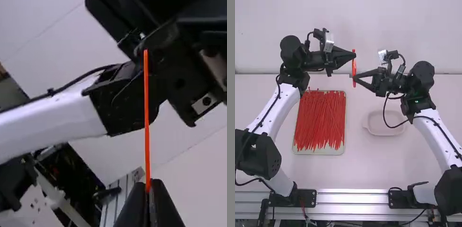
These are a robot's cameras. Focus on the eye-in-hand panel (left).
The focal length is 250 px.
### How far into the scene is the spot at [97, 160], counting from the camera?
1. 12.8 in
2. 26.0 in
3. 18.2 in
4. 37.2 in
4. 37.2 in

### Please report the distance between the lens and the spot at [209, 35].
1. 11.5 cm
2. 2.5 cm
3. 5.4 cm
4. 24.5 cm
1. 11.5 cm

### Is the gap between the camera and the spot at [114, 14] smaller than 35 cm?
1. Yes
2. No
1. Yes

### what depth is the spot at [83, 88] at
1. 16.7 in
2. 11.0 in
2. 11.0 in

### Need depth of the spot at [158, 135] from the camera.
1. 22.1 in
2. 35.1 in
2. 35.1 in

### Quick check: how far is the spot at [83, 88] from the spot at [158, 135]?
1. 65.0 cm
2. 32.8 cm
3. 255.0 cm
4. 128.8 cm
1. 65.0 cm

